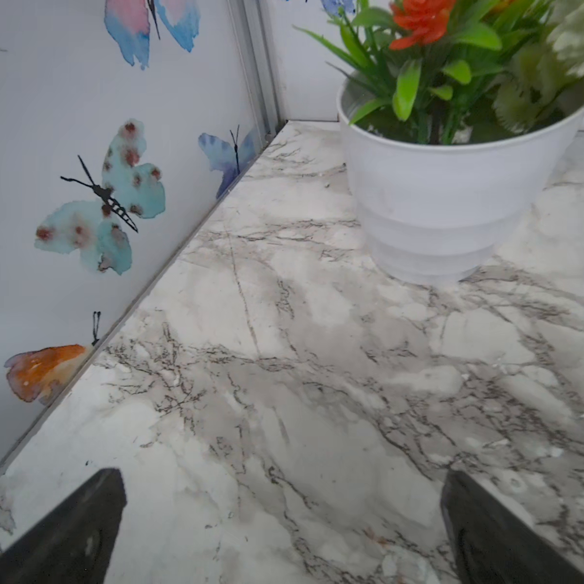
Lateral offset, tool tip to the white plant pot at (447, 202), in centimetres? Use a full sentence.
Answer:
Lining my fingers up with the white plant pot at (447, 202) takes a sideways move of 8.9 cm to the right.
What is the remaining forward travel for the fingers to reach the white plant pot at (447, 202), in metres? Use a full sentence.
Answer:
Moving straight along its axis, the tool tip reaches the level of the white plant pot at (447, 202) after 0.111 m.
